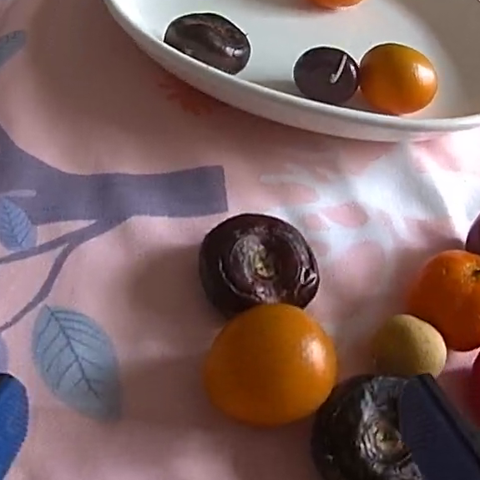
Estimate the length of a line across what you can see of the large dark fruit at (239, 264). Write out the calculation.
Actual span ≈ 3.9 cm
Opposite edges: (198, 270), (313, 255)
Span in pixels = √((313 - 198)² + (270 - 255)²) = 116 px
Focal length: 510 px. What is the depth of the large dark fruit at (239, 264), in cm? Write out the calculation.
Distance = focal length × actual span / span in pixels = 510 × 3.9 / 116 = 17.1 cm
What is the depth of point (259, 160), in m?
0.219
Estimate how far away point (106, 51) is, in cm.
25.5
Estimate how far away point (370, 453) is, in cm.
13.1
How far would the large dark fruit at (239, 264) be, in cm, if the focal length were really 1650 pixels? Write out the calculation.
Distance = focal length × actual span / span in pixels = 1650 × 3.9 / 116 = 55.5 cm
